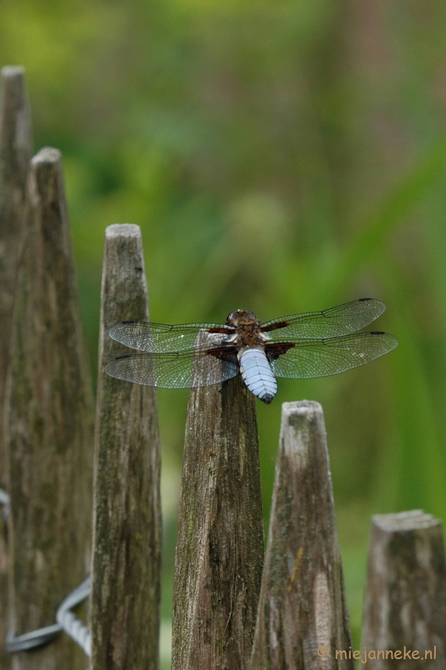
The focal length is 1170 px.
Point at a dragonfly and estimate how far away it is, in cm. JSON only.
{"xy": [251, 348], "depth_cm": 27.8}
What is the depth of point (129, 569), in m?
0.250
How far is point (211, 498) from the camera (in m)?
0.215
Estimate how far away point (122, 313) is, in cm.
24.7
